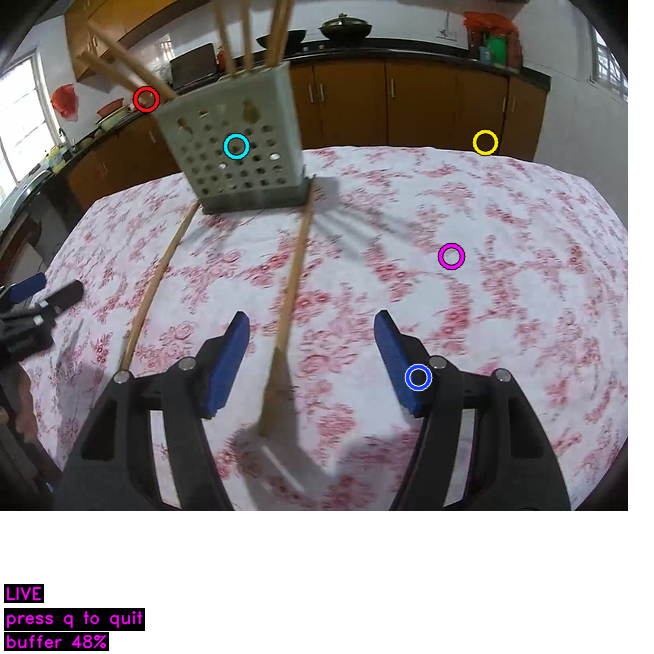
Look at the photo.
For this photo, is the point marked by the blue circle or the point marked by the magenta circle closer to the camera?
point marked by the blue circle
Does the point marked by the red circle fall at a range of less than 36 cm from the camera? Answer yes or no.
Yes
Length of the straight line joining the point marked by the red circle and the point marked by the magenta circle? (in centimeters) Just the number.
31.7
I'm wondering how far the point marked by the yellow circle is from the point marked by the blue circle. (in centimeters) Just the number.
168.3
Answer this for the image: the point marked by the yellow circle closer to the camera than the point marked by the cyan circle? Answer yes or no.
No
